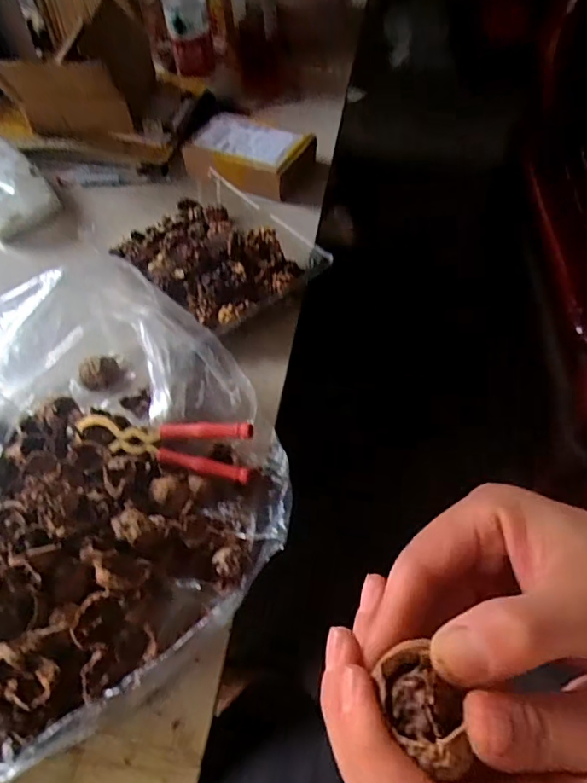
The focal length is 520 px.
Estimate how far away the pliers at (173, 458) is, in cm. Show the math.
Opposite edges: (75, 427), (251, 437)
True size across the view ≈ 14.9 cm
Size in the image = √((251 - 75)² + (437 - 427)²) = 176 px
Distance from the camera = focal length × true size / size in the image = 520 × 14.9 / 176 = 44.0 cm
